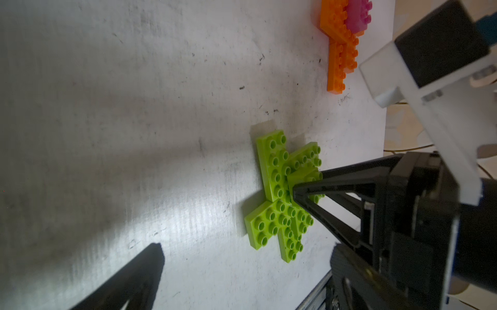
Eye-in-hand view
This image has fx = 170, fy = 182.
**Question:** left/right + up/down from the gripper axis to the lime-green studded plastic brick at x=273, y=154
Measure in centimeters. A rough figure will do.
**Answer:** right by 3 cm; up by 1 cm

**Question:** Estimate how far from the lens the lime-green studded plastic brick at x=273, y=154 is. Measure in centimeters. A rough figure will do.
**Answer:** 17 cm

